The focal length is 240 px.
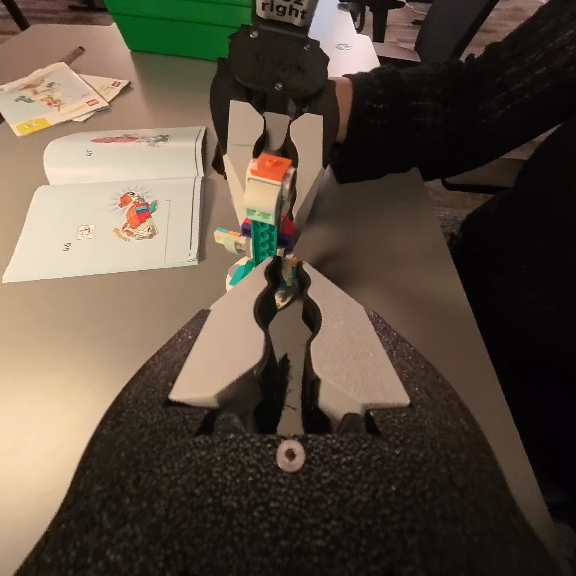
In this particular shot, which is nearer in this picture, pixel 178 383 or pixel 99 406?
pixel 178 383

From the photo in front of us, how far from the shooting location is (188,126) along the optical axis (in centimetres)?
35.1

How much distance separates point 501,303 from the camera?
248mm

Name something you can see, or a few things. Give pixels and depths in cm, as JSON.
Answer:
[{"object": "lego model", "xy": [265, 224], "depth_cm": 13.3}, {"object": "open instruction booklet", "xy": [109, 224], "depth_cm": 24.8}, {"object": "grey table", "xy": [93, 343], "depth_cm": 19.2}]

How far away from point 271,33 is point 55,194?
26.9 centimetres

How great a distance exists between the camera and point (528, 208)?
0.232 m

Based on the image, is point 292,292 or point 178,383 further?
point 292,292

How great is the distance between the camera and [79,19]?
2701 mm

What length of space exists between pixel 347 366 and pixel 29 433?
0.727ft

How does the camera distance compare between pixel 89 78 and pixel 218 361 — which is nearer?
pixel 218 361

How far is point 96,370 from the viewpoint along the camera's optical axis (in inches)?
7.14

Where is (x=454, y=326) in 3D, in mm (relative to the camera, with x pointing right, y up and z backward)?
(141, -32, -204)

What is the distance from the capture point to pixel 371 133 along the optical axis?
0.885 ft

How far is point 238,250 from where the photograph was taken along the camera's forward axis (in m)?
0.166

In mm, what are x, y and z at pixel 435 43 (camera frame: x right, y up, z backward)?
(455, 755, -745)

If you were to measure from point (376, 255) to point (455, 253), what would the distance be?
0.189m

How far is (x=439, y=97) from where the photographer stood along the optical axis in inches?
10.44

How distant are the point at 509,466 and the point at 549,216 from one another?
204 mm
